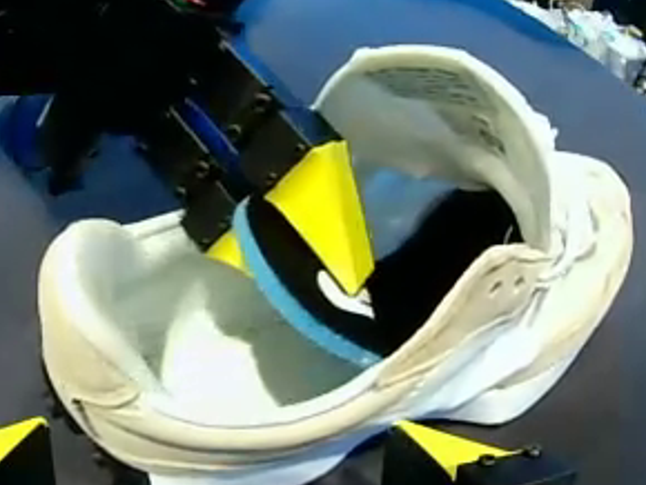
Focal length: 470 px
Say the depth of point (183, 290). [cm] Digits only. 16.1
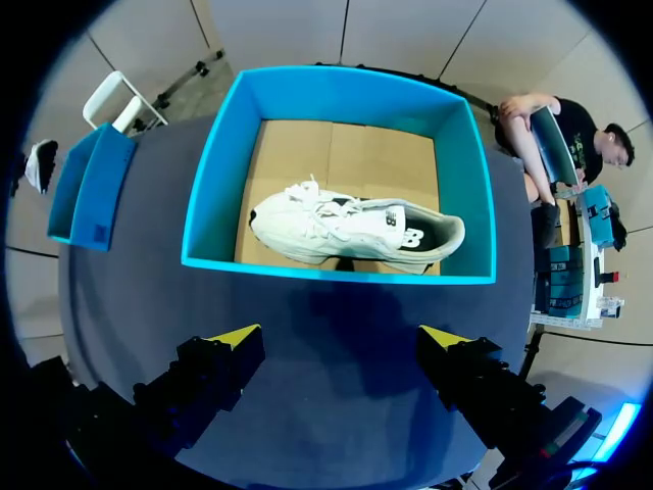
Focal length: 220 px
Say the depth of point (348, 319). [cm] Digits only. 33.6
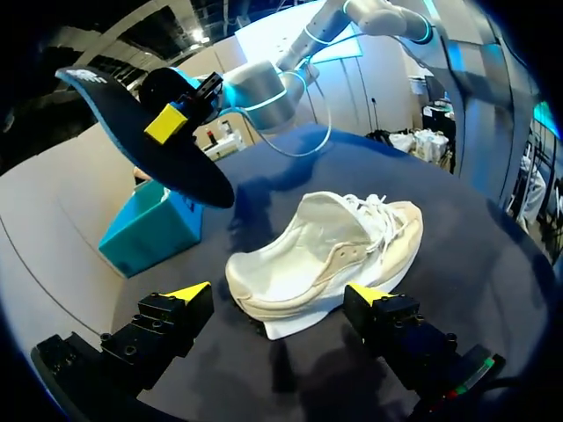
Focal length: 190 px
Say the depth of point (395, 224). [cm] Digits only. 19.7
